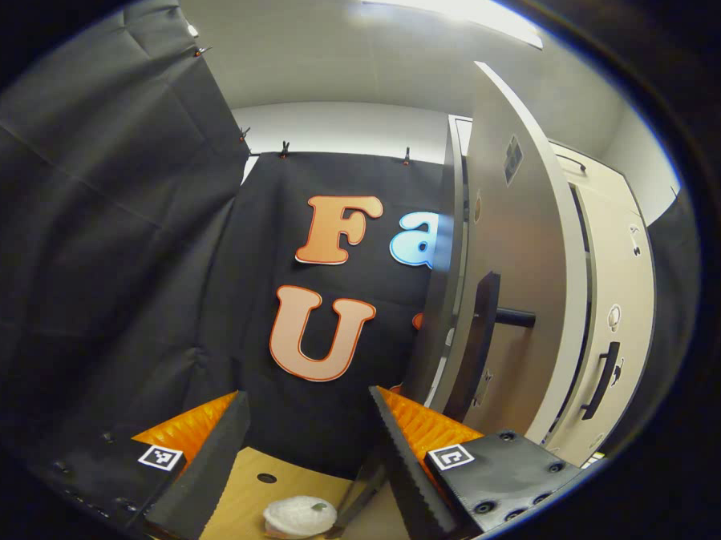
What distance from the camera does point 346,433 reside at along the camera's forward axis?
0.65m

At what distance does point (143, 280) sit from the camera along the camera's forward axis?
0.47 metres

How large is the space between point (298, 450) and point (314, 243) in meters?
0.82

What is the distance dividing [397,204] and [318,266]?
396mm

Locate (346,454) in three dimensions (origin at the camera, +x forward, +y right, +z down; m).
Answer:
(0.621, -0.004, 0.666)

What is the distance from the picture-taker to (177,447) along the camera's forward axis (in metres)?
0.06

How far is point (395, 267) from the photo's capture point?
0.82 m

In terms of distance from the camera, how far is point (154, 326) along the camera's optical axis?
50.2cm

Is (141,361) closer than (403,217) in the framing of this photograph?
Yes

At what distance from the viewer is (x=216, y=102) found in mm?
597

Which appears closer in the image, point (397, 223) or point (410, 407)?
point (410, 407)

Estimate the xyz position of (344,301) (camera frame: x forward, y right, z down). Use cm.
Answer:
(77.0, -4.7, 10.9)

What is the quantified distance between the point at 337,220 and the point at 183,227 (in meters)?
0.52

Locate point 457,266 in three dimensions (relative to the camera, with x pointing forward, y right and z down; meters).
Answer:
(0.347, 0.139, -0.006)

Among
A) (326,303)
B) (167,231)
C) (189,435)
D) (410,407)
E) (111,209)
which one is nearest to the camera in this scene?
(189,435)

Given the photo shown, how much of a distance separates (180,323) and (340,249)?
57.1 centimetres

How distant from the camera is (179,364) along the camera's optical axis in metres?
0.57

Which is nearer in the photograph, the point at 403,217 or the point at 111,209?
the point at 111,209

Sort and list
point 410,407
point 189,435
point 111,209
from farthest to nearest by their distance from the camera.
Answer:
point 111,209 → point 410,407 → point 189,435

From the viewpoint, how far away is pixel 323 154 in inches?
42.23

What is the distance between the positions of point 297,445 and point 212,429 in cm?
81.3

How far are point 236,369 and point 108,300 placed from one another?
0.51m

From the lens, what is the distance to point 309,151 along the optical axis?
3.619ft
